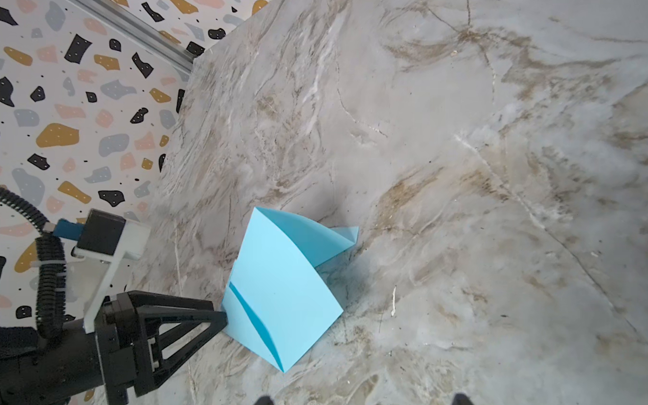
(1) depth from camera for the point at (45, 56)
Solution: Approximately 669 millimetres.
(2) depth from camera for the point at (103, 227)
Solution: Approximately 288 millimetres.
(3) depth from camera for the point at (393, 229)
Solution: Approximately 236 millimetres.
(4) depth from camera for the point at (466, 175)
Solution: Approximately 206 millimetres.
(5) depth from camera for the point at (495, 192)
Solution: Approximately 188 millimetres.
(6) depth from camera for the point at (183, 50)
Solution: Approximately 792 millimetres.
